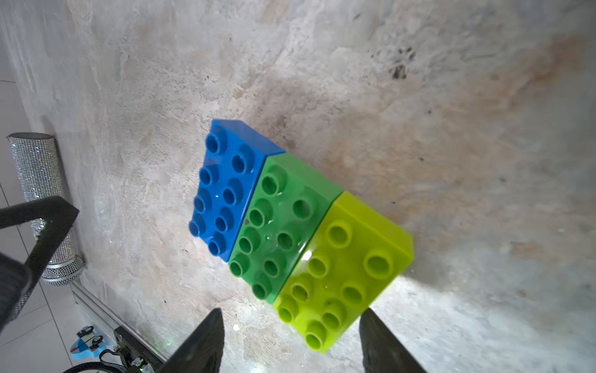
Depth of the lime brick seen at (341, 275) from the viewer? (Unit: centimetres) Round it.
Approximately 8 cm.
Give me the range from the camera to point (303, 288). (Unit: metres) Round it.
Approximately 0.10 m.
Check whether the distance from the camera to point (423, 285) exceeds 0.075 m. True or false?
True.
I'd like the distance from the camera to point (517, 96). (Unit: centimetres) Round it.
Approximately 8 cm.
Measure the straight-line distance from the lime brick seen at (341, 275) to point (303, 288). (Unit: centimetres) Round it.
Approximately 2 cm.
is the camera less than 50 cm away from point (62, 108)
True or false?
True.
